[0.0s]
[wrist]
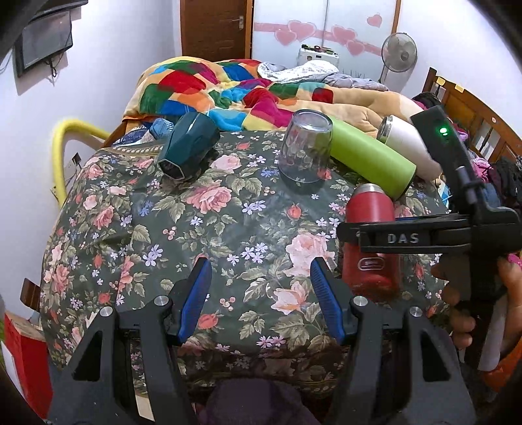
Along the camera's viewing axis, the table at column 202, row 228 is 230 millimetres out.
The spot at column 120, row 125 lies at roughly 607 millimetres from the camera.
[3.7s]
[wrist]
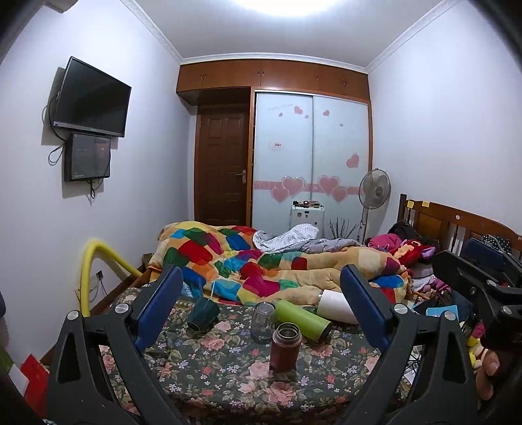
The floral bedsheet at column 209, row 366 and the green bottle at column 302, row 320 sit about 261 millimetres from each other.
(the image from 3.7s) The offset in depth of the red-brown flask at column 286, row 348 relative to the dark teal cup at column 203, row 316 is -143 millimetres.
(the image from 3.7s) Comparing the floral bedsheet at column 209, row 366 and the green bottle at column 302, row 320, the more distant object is the green bottle.
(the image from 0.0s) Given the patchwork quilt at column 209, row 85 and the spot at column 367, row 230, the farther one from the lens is the patchwork quilt at column 209, row 85.
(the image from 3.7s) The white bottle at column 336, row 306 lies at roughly 479 millimetres from the camera.
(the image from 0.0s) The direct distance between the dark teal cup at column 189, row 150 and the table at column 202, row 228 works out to 106 millimetres.
